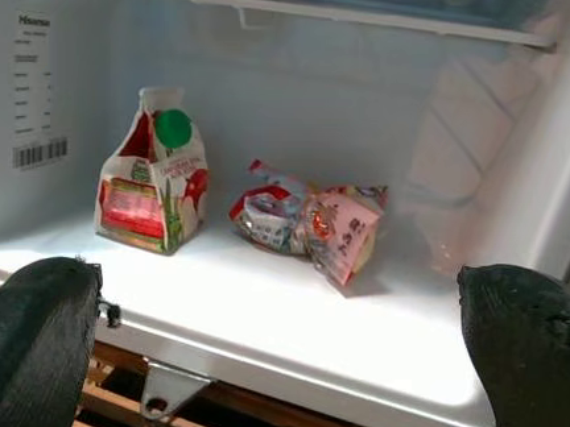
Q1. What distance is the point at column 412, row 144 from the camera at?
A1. around 45.1cm

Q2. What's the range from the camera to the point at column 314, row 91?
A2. around 45.6cm

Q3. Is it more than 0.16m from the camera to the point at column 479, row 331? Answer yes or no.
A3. no

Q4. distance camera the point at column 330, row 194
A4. around 40.6cm

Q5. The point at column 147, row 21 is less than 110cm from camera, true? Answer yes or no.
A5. yes

